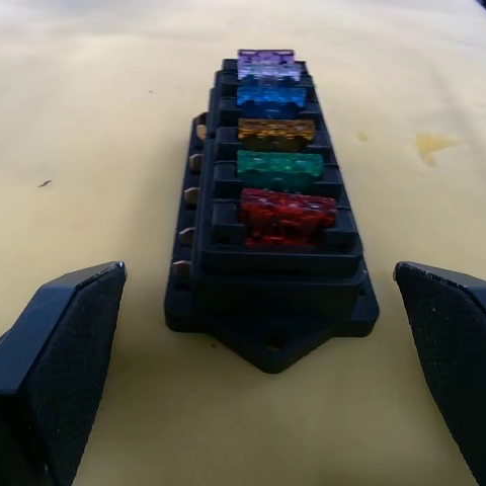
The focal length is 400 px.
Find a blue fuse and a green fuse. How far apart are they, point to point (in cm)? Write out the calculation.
Blue fuse: pixel (258, 101), depth ≈ 12.1 cm
Green fuse: pixel (274, 171), depth ≈ 10.0 cm
Gap in the image plane ≈ 2.5 cm
Depth gap = 12.1 - 10.0 = 2.1 cm
Distance = √(gap in the image plane² + depth gap²) = √(2.5² + 2.1²) = 3.3 cm
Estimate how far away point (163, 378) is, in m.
0.09
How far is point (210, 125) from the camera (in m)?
0.13
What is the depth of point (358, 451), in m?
0.08
